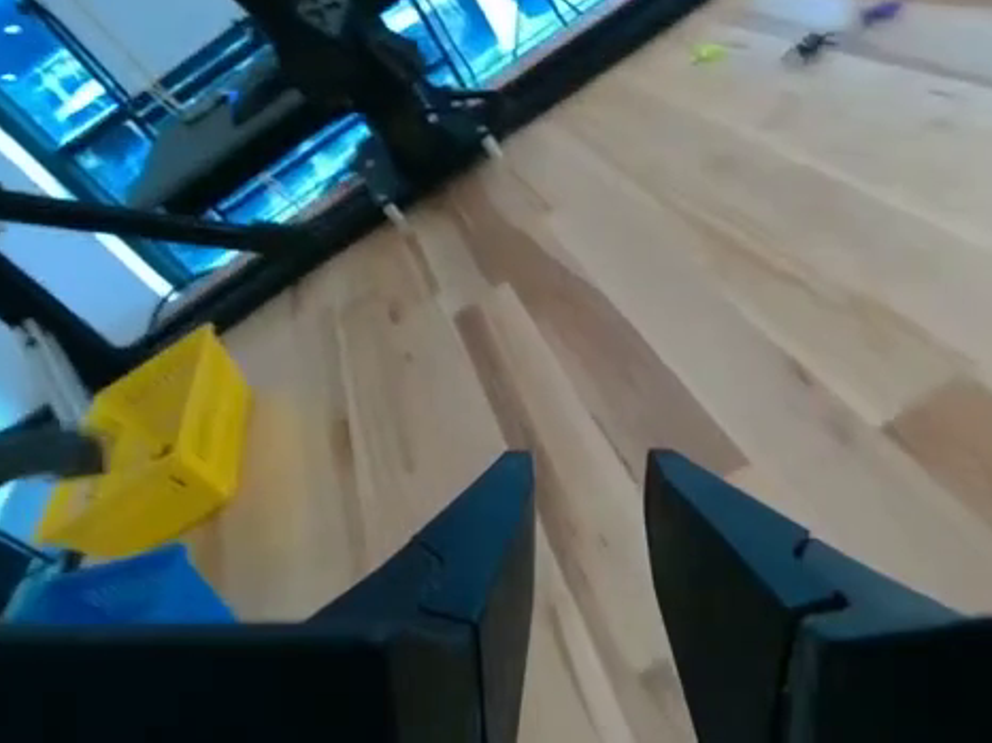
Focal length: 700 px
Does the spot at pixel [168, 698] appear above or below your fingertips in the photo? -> below
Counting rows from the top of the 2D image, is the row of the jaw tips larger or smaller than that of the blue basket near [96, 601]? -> smaller
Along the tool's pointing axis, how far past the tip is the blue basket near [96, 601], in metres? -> 0.191
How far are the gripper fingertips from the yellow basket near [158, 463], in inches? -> 14.8
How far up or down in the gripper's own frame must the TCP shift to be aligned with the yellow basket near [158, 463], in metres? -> down by 0.142
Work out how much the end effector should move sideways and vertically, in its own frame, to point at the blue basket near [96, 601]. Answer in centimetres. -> left by 23.4 / down by 18.4
